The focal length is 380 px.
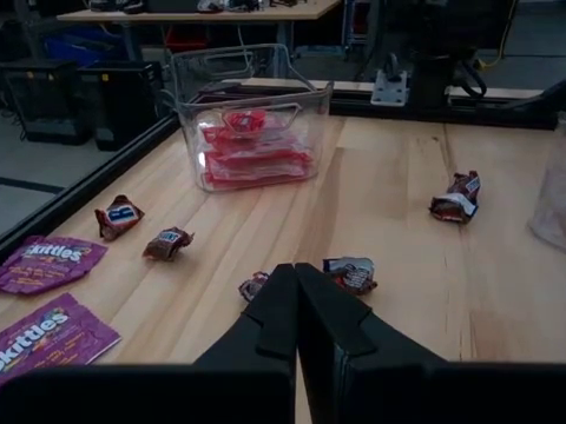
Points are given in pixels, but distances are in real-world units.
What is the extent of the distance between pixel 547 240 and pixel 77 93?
106.35 inches

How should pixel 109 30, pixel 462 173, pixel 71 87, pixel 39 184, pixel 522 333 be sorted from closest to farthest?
1. pixel 522 333
2. pixel 462 173
3. pixel 39 184
4. pixel 71 87
5. pixel 109 30

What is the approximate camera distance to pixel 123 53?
2.87 m

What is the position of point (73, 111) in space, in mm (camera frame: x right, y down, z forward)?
(-1397, -673, 2438)

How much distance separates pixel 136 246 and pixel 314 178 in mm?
215

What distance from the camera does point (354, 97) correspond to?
2.131 ft

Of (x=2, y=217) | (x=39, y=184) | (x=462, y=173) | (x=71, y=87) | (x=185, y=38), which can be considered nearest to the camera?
(x=462, y=173)

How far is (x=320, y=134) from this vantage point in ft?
1.45

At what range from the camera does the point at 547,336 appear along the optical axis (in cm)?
27.1

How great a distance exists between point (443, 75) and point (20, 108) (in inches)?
113.68

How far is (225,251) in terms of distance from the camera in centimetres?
34.5

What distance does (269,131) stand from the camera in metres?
0.43

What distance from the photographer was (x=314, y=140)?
444mm

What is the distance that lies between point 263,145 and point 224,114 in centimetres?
6.0

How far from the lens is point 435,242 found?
0.35 meters

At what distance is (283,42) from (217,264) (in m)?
2.41

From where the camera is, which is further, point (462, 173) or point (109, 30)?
point (109, 30)

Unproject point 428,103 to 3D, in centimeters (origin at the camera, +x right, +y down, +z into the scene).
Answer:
(21.3, -16.0, 57.9)

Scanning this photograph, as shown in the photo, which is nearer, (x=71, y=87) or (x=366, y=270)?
(x=366, y=270)

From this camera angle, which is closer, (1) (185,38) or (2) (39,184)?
(2) (39,184)

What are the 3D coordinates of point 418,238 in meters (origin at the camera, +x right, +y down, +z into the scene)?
(0.123, 0.024, 0.360)

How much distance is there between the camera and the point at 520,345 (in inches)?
10.40

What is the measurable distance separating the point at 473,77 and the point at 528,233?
0.32m
